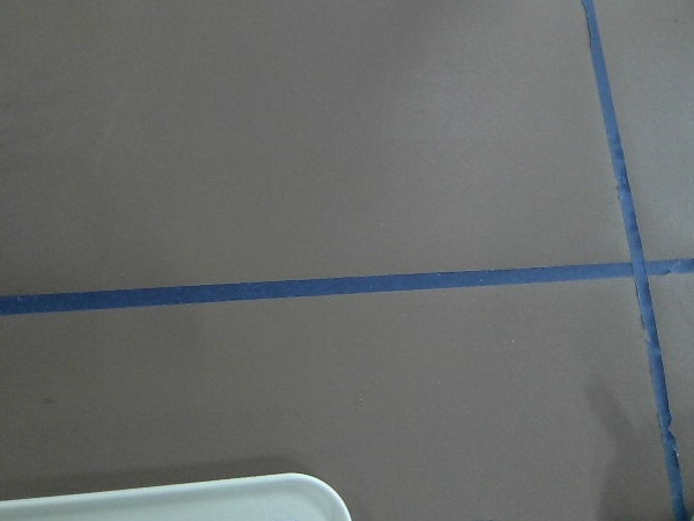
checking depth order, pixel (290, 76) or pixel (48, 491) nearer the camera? Pixel (48, 491).
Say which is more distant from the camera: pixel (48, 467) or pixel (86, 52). Pixel (86, 52).
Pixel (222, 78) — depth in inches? ~12.8 inches.
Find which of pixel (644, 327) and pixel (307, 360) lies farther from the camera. Pixel (644, 327).
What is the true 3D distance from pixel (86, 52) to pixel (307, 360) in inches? ~8.7 inches.
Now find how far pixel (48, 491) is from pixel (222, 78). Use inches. ~9.7 inches.
